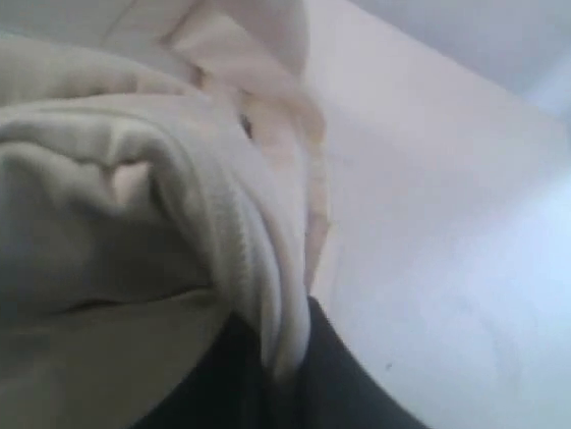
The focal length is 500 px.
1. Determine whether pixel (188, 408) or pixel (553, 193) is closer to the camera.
pixel (188, 408)
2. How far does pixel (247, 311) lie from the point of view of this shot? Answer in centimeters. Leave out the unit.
10.6
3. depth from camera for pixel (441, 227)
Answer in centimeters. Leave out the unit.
49.9
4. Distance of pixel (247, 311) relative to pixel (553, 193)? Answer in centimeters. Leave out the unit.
60.3
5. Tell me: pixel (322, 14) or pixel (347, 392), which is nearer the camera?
pixel (347, 392)
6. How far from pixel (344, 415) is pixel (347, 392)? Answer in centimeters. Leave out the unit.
0.7
